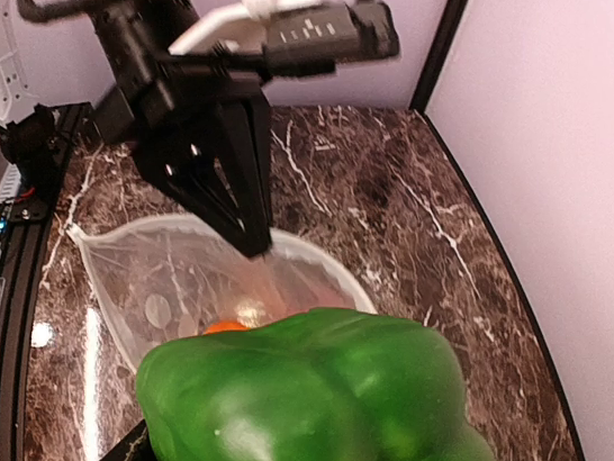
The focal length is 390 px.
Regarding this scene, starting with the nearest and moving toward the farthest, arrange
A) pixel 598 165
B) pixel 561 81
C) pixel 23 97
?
1. pixel 23 97
2. pixel 598 165
3. pixel 561 81

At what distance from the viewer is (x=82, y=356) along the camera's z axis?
15.21 inches

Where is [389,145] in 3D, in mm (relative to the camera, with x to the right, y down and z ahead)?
(157, -162, 711)

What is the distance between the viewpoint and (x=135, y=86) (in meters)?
0.140

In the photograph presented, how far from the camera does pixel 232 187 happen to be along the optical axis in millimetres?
181

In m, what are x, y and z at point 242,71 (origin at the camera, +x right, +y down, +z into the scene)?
(-0.031, -0.078, 0.175)

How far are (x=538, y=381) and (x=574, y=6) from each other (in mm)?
552

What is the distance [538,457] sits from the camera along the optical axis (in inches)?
15.24

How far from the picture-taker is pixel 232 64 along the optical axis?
0.166 m

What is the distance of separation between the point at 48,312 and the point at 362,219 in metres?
0.466

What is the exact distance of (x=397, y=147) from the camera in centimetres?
71.2

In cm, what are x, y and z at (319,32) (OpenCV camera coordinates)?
(0.5, -7.5, 13.4)

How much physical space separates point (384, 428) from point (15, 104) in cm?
55.3

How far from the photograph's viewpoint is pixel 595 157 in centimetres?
42.6

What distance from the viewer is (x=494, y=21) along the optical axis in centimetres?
58.4

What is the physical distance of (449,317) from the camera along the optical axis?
1.643 feet

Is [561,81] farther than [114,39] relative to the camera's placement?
Yes

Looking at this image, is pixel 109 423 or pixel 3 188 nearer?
pixel 109 423

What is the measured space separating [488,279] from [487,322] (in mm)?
77

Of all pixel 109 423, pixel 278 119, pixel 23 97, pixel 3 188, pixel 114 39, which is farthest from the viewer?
pixel 278 119

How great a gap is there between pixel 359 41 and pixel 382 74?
0.711 m

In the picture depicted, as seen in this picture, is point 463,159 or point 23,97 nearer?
point 23,97

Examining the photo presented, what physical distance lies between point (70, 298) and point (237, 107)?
0.401m
